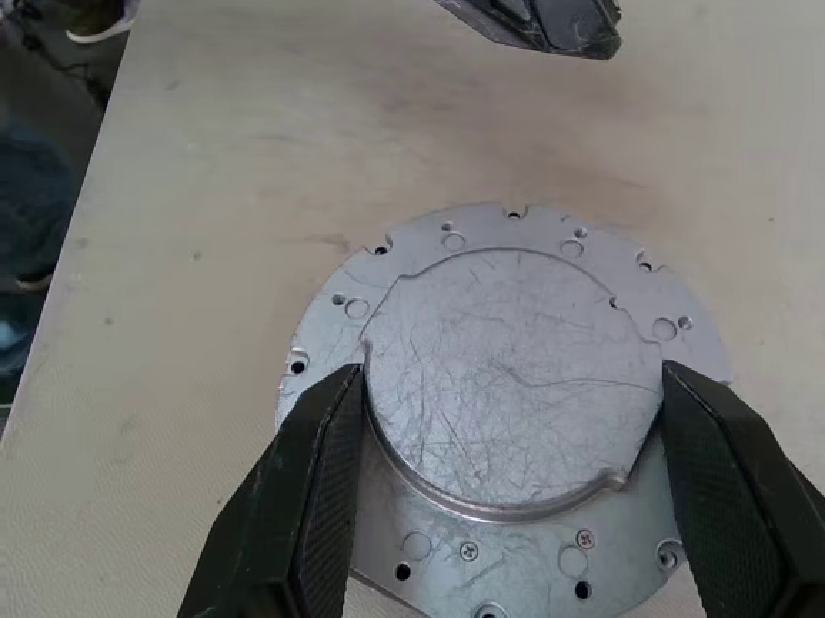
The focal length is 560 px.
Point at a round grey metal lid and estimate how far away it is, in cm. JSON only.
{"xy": [511, 334], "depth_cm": 10.6}
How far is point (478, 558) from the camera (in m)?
0.089
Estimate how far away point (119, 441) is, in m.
0.140
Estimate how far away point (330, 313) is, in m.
0.111
